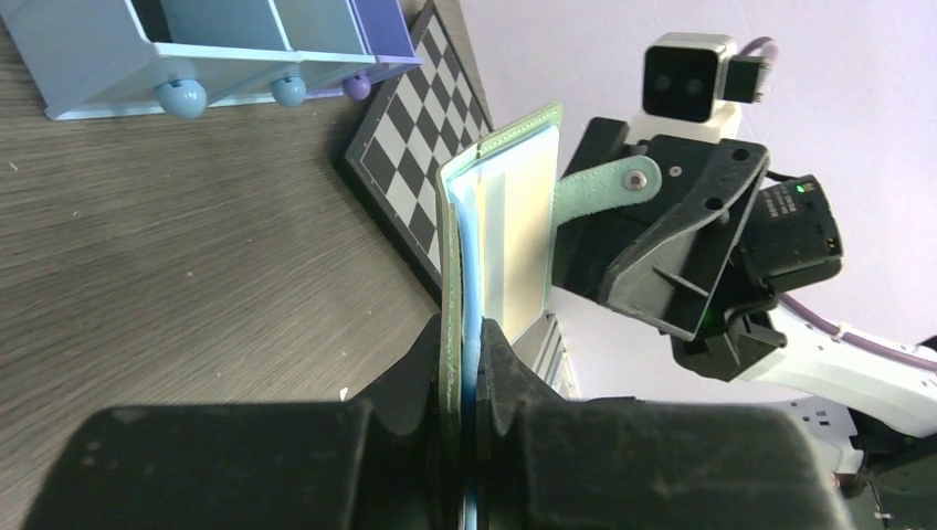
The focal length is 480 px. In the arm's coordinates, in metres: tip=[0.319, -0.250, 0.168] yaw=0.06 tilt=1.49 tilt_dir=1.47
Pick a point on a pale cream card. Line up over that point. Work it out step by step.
Pale cream card: pixel (519, 237)
Where the gripper would land: (154, 387)
Error right in the picture ~ 0.027 m
Error up in the picture ~ 0.043 m
Picture right, in the arm's axes = (cos(yaw), sin(yaw)) = (cos(0.06), sin(0.06)) = (0.998, 0.060)
Picture up, in the arm's axes = (-sin(yaw), cos(yaw)) = (-0.060, 0.998)
Move = error right * picture right + error up * picture up = 0.027 * (0.998, 0.060) + 0.043 * (-0.060, 0.998) = (0.024, 0.045) m
New position = tip + move = (0.319, -0.250) + (0.024, 0.045) = (0.343, -0.205) m
Distance to move = sqrt(0.024**2 + 0.045**2) = 0.051 m
Lined up before the move (within 0.02 m)? 0.051 >= 0.02, so no
